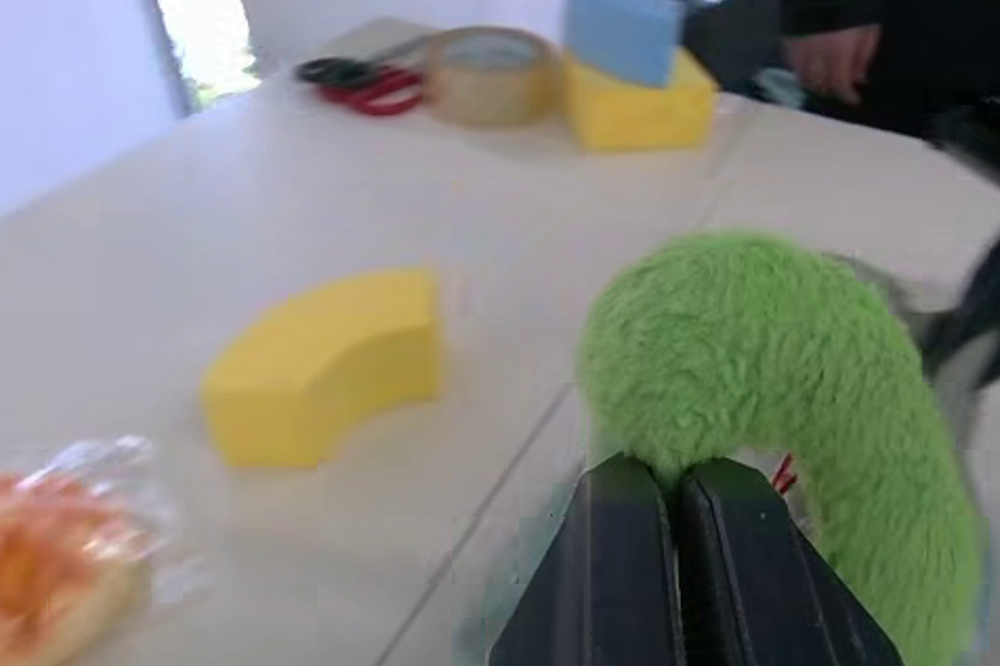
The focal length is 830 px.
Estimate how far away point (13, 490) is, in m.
0.327
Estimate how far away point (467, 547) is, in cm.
35.9
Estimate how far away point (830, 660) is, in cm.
6.4
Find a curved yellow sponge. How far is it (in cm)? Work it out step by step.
Location: (345, 351)
Edges: (212, 434), (435, 304)
Size in the image = √((435 - 212)² + (434 - 304)²) = 258 px
Physical size ≈ 11.7 cm
Distance = focal length × physical size / size in the image = 830 × 11.7 / 258 = 37.6 cm
